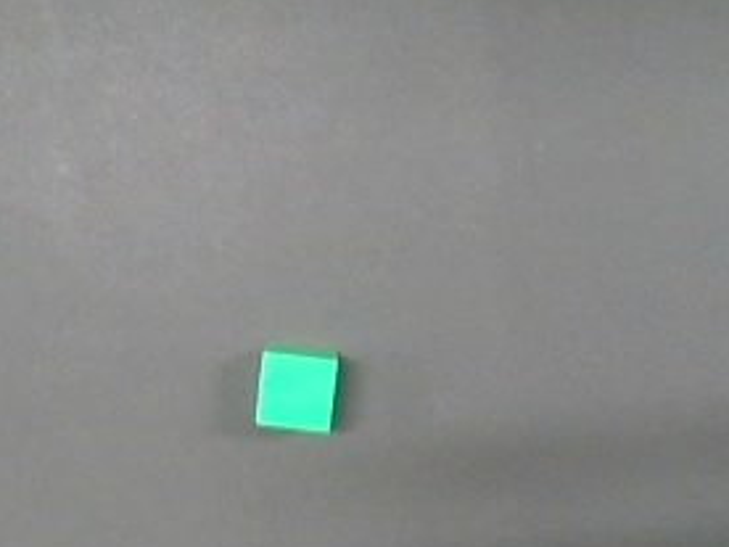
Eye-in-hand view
<question>Distance from pixel (582,482) to the green cube near (299,389)? Answer in centimeters. Answer in JSON.</question>
<answer>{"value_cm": 15.5}</answer>
<question>Tell me the distance from the viewpoint to the green cube near (299,389). Answer in centimeters. Answer in JSON.</question>
<answer>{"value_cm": 48.7}</answer>
<question>depth of pixel (426,307)
Answer in centimeters. Answer in JSON.</question>
<answer>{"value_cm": 51.5}</answer>
<question>Camera distance of pixel (482,289)? Answer in centimeters. Answer in JSON.</question>
<answer>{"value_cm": 51.5}</answer>
<question>How far is pixel (460,310) away from pixel (392,453)? Answer in centimeters. Answer in JSON.</question>
<answer>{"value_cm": 8.0}</answer>
<question>Say the depth of pixel (392,453). Answer in centimeters. Answer in JSON.</question>
<answer>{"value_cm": 51.6}</answer>
<question>If I'm looking through this camera, how far away is pixel (637,3)? Answer in centimeters. Answer in JSON.</question>
<answer>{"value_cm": 51.3}</answer>
